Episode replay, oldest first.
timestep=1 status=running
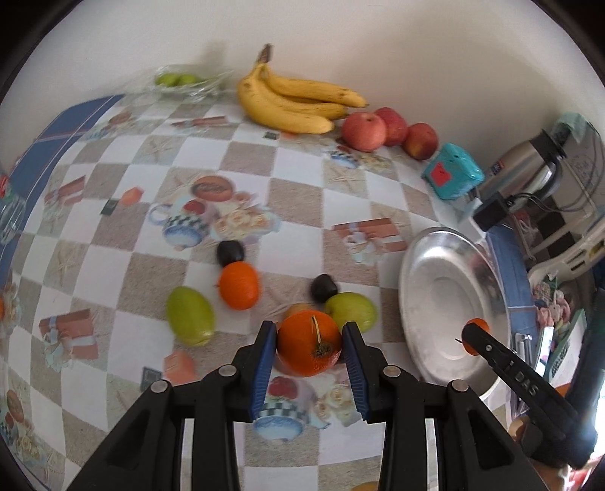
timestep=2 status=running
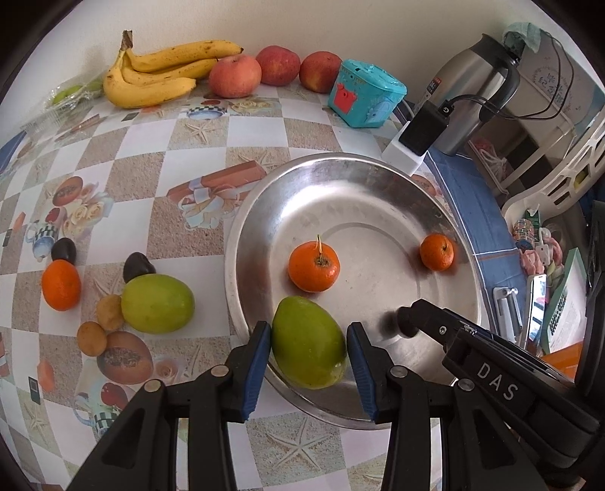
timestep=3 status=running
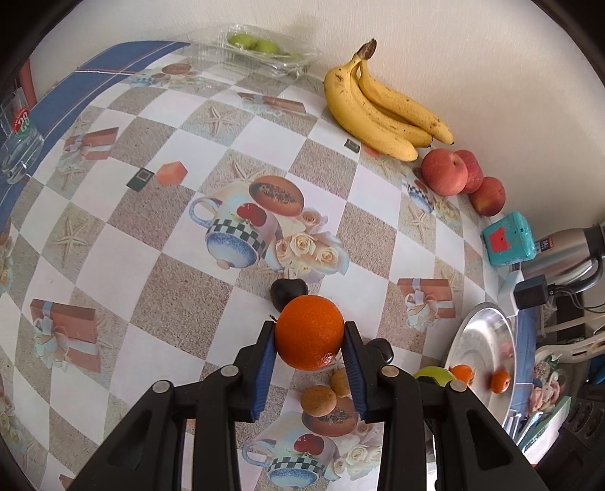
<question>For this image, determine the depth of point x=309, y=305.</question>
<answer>Approximately 4.4 inches.</answer>
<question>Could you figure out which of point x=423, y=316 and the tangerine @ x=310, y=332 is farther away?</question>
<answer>Point x=423, y=316.</answer>
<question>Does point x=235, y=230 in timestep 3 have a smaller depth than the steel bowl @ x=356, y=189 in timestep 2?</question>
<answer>Yes.</answer>
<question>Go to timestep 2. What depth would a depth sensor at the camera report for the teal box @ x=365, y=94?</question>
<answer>Approximately 8.9 inches.</answer>
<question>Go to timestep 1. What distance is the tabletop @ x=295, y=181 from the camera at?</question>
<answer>Approximately 10.8 inches.</answer>
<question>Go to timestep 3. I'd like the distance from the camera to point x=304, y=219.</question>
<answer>Approximately 8.2 inches.</answer>
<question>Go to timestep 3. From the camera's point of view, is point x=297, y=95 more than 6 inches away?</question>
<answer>Yes.</answer>
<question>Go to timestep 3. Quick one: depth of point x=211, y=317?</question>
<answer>Approximately 6.3 inches.</answer>
